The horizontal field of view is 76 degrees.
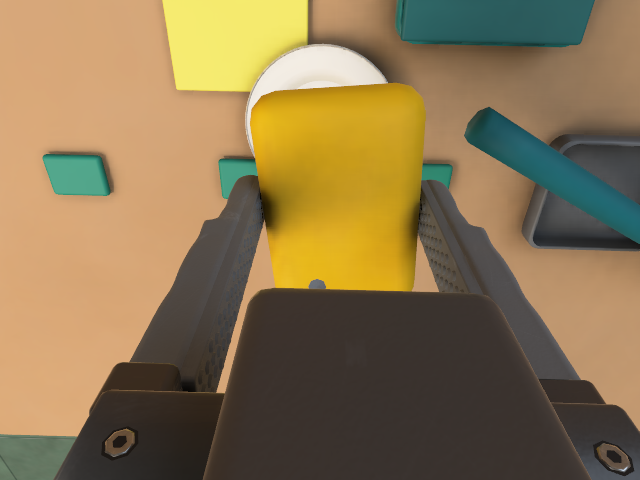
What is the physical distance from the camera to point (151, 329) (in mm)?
89

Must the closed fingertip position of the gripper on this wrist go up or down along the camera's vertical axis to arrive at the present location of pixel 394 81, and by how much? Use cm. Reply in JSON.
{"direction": "up", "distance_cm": 8.0}

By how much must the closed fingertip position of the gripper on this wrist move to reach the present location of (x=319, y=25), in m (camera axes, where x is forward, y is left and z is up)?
(0.070, 0.009, 0.107)

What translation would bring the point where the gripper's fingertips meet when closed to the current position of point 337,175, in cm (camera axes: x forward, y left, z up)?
(-2.8, 0.2, 0.4)

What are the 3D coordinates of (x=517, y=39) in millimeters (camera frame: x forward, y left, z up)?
(218, -105, 107)

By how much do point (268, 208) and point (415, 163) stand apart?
5.4cm

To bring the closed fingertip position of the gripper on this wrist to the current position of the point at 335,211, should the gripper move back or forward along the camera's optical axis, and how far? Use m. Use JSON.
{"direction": "back", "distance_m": 0.021}

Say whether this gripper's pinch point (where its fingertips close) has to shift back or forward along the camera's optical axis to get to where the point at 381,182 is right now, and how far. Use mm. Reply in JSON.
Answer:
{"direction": "back", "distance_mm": 27}

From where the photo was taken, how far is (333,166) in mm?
138

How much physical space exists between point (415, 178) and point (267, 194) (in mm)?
52

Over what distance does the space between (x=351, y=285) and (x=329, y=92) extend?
7.4 cm

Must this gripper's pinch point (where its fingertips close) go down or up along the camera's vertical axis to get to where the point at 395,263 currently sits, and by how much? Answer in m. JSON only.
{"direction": "down", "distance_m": 0.027}

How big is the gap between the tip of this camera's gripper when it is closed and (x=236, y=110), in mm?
132

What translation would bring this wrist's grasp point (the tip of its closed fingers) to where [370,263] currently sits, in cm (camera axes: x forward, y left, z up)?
(-0.9, -1.1, -2.7)

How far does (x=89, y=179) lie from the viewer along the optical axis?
28.4 centimetres

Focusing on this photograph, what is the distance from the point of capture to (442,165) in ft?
0.906

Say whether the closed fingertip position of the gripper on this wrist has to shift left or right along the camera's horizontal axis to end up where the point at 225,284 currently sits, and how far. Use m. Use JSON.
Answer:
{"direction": "left", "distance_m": 0.032}

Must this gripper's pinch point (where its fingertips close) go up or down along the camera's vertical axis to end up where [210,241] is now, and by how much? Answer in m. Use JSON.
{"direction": "down", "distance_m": 0.018}

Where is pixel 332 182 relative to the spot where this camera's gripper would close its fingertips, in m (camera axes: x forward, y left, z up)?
(-0.027, 0.004, 0.002)

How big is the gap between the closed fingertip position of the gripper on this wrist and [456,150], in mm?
143
